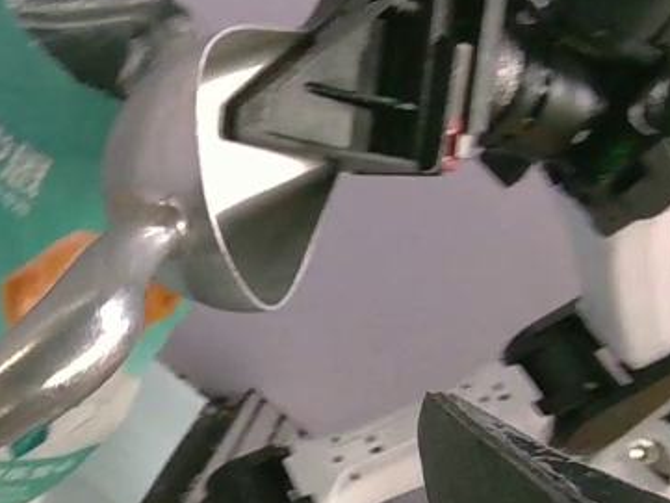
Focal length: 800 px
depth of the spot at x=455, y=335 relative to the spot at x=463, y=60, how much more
0.550 m

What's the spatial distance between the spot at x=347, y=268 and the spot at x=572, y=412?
0.327 m

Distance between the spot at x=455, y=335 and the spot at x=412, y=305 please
0.055 m

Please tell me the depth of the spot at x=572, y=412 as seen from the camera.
0.598 m

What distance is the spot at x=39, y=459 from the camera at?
0.480 m

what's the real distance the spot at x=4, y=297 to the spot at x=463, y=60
0.244 m

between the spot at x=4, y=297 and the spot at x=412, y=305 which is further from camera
the spot at x=412, y=305

